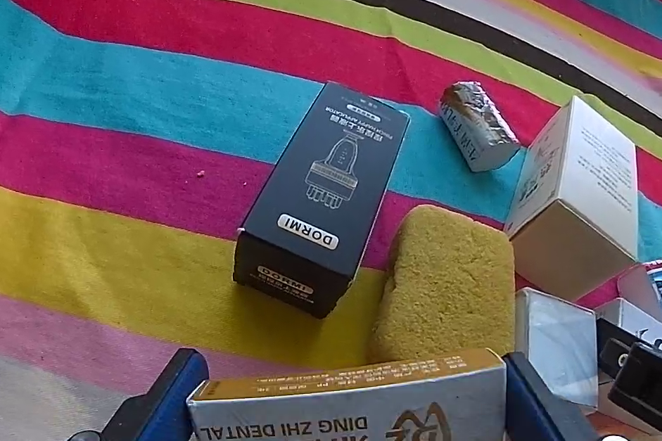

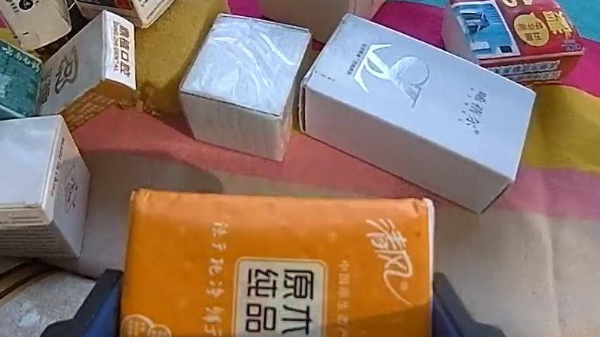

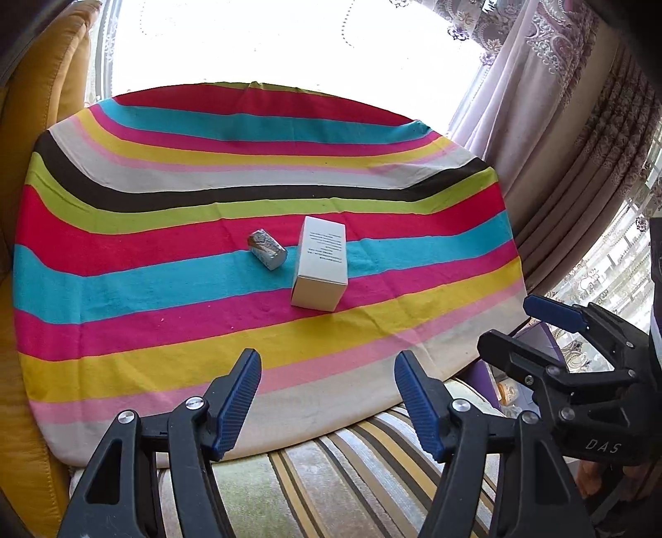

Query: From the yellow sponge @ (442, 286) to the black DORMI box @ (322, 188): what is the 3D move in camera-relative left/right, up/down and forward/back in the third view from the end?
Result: Left 4.1 cm, up 3.3 cm, back 0.6 cm
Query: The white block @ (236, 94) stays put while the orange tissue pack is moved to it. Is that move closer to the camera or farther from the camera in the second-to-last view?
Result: Farther
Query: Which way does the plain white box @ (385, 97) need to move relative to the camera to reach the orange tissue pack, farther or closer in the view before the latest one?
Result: Closer
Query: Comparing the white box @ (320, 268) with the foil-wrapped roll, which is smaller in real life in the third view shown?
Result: The foil-wrapped roll
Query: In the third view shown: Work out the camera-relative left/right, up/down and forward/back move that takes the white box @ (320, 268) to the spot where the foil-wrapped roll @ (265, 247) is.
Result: Left 6.4 cm, up 2.6 cm, forward 3.3 cm
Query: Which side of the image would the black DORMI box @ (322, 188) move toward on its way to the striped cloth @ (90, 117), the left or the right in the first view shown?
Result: Left
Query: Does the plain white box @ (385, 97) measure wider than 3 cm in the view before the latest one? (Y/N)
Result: Y
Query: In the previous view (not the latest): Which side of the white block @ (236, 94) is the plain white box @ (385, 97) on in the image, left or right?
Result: Right
